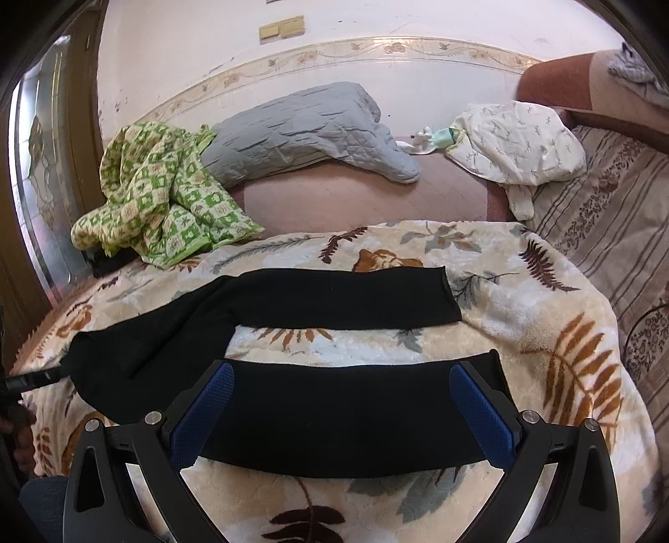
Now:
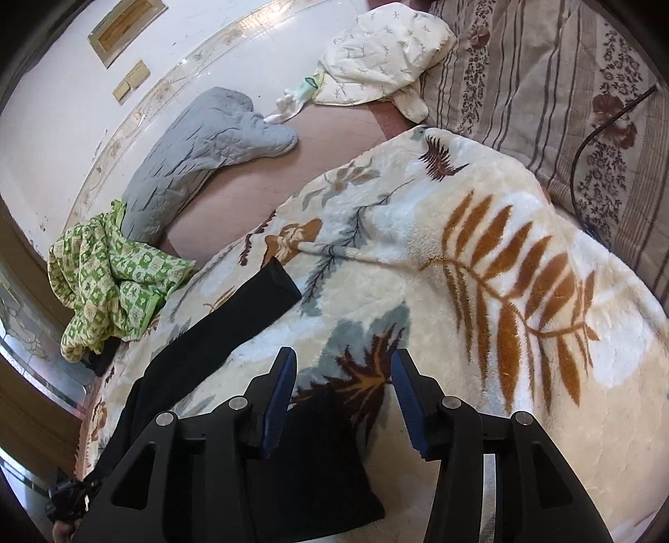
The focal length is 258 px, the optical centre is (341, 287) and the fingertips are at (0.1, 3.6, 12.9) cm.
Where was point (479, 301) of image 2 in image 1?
[570, 390]
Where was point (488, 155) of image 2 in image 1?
[592, 288]
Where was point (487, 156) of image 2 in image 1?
[592, 289]
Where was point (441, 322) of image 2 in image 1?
[530, 398]
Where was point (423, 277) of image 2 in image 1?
[523, 359]
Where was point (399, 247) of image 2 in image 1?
[513, 328]
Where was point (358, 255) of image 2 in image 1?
[465, 316]
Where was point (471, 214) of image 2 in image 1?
[580, 329]
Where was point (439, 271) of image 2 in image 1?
[545, 360]
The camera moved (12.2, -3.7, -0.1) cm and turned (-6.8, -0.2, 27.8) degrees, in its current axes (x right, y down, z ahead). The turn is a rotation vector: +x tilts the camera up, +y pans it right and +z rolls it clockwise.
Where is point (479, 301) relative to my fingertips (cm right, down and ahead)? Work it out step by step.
Match in image 1: (570, 390)
Lens distortion: too large to triangulate
Depth ≈ 13.7 cm
Right of the camera ≈ 8.2 cm
Down from the camera ≈ 0.8 cm
From the fingertips = (right, down, depth) - fingertips = (8.2, 0.8, 13.7) - (0.1, 3.6, 12.9) = (8.1, -2.8, 0.8) cm
Between the fingers? no
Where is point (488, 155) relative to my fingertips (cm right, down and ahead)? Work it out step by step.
Match in image 1: (592, 288)
Lens distortion: too large to triangulate
Depth ≈ 18.1 cm
Right of the camera ≈ 13.2 cm
Down from the camera ≈ -11.9 cm
From the fingertips = (right, down, depth) - fingertips = (13.2, -11.9, 18.1) - (0.1, 3.6, 12.9) = (13.1, -15.5, 5.2) cm
Between the fingers? no
